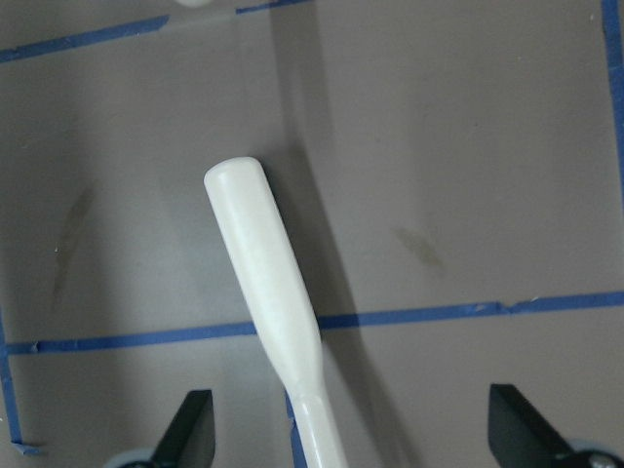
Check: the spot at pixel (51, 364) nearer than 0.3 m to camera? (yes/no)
no
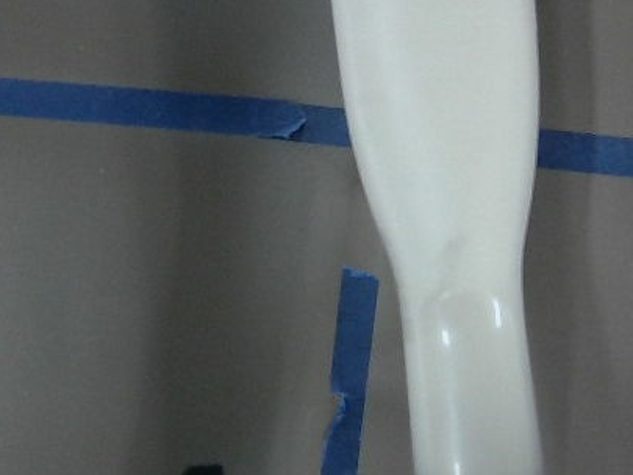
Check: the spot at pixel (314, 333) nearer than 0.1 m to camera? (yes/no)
no
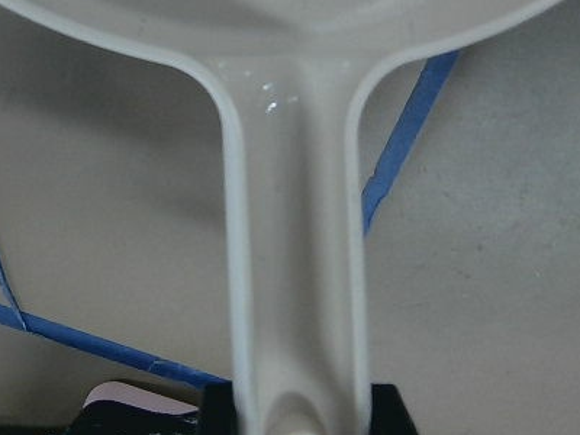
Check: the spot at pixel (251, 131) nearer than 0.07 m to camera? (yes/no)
no
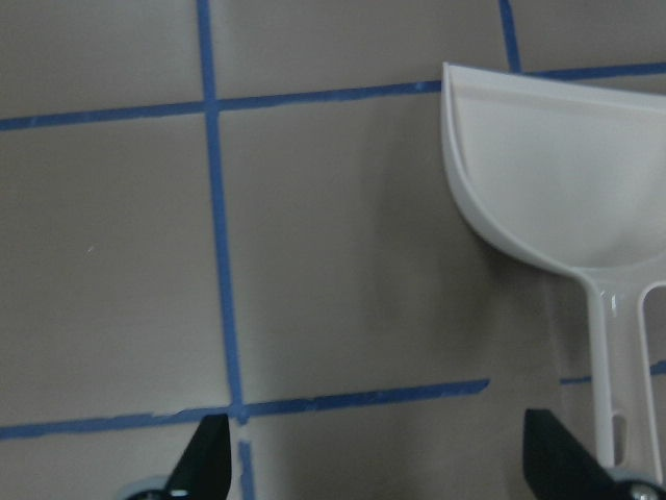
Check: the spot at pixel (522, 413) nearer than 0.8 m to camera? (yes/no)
yes
